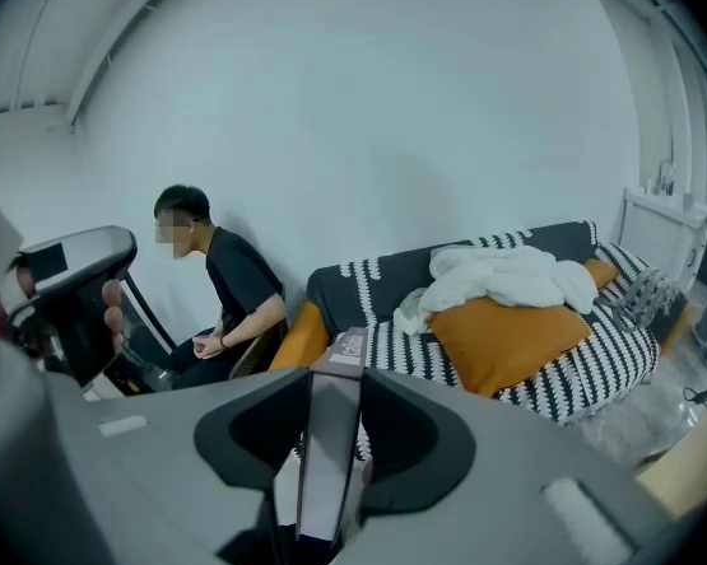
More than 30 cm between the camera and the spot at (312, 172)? Yes
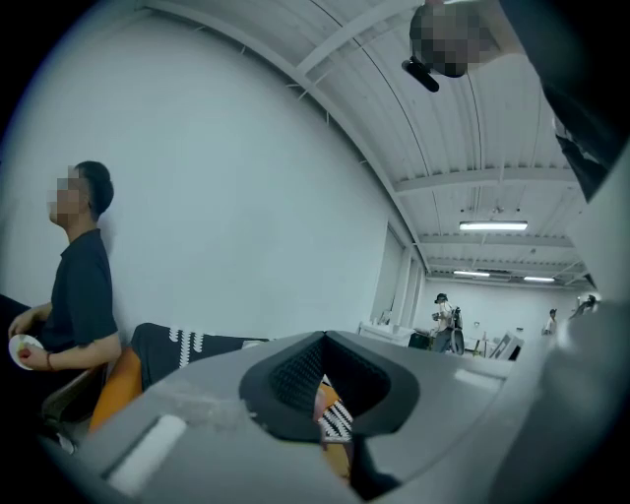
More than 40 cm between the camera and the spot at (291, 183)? Yes
